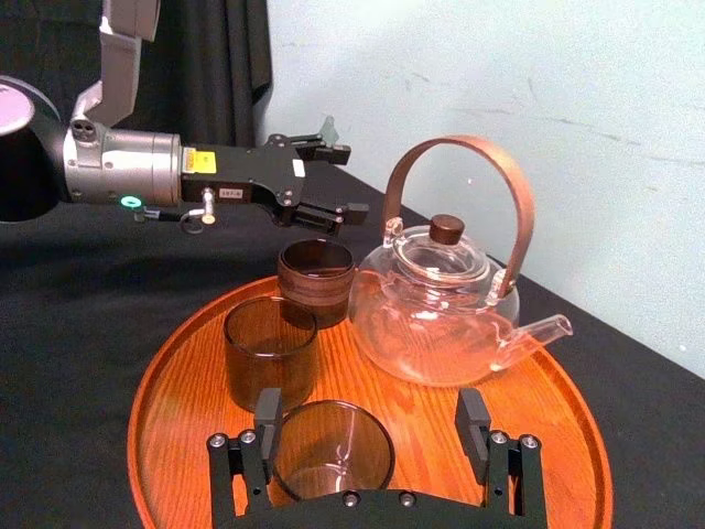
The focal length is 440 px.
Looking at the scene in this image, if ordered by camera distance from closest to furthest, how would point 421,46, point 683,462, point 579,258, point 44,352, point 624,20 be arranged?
1. point 683,462
2. point 44,352
3. point 624,20
4. point 579,258
5. point 421,46

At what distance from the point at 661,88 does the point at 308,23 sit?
61.4cm

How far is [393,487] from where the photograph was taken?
276 mm

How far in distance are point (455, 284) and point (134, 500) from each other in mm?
247

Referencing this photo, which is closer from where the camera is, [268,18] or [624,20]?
[624,20]

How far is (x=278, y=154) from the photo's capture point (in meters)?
0.38

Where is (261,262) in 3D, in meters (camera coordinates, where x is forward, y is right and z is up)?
(0.505, -0.109, 0.010)

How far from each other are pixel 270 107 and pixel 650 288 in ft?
2.77

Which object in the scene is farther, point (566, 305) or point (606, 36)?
point (566, 305)

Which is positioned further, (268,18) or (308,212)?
(268,18)

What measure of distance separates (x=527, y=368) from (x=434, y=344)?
0.11 metres

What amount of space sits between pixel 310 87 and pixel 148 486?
0.76m

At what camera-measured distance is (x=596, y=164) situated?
1.458 feet

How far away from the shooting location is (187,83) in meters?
0.92

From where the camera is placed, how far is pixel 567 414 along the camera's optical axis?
340 mm

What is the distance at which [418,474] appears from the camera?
0.936 ft

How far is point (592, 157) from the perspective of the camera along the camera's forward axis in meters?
0.45

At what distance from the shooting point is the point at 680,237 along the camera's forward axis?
0.40 meters

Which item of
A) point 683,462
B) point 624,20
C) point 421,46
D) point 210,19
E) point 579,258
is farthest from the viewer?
point 210,19

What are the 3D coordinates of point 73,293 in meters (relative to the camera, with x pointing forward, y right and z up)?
(0.422, -0.276, -0.022)

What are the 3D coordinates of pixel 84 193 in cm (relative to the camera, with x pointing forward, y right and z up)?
(32.1, -20.2, 5.8)

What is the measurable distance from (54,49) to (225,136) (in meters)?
0.35

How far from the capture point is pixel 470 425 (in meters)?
0.16
